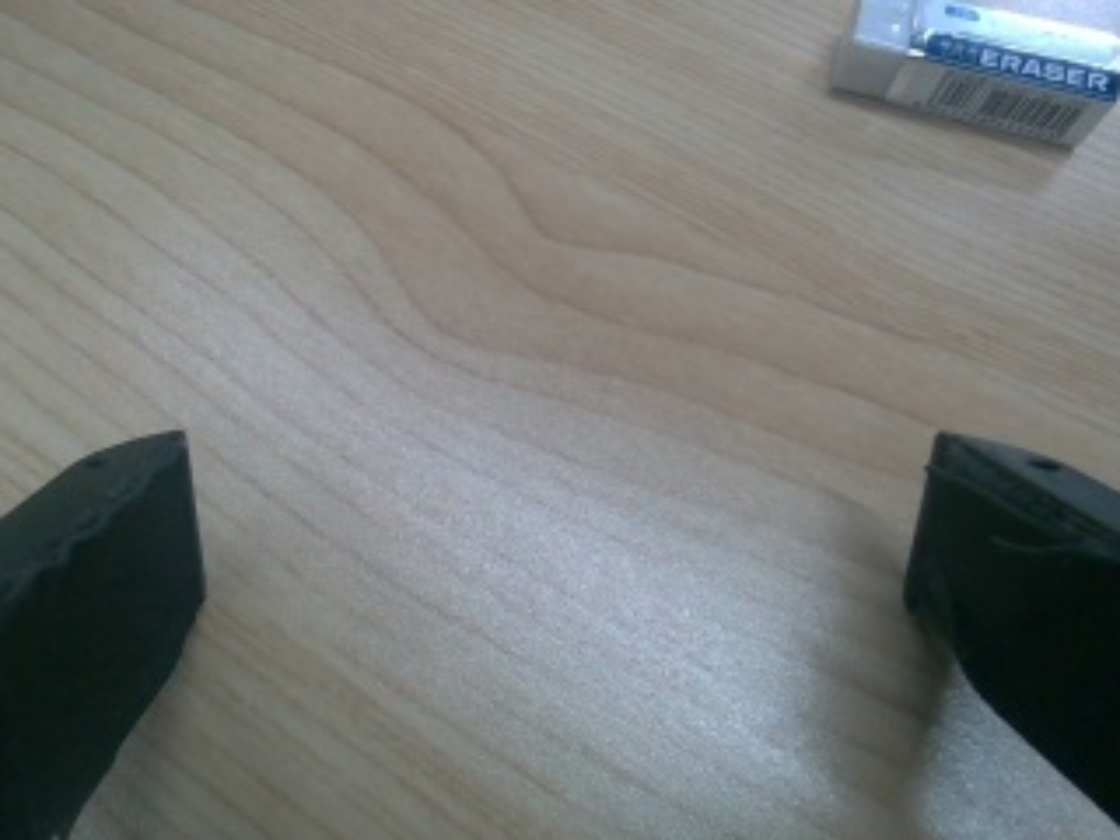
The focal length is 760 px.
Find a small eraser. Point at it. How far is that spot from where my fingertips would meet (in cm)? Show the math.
Where the fingertips would meet: at (545, 463), depth: about 11.2 cm
Small eraser: at (1002, 71), depth: about 12.7 cm
Ahead = object depth - fingertip depth = 12.7 - 11.2 = 1.5 cm
Right of the fingertips: about 7.8 cm
Down from the fingertips: about -6.5 cm
Distance = sqrt(ahead^2 + right^2 + down^2) = sqrt(1.5^2 + 7.8^2 + (-6.5)^2) = 10.3 cm
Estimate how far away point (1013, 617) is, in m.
0.073
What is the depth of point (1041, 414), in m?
0.109
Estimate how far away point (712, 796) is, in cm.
8.7
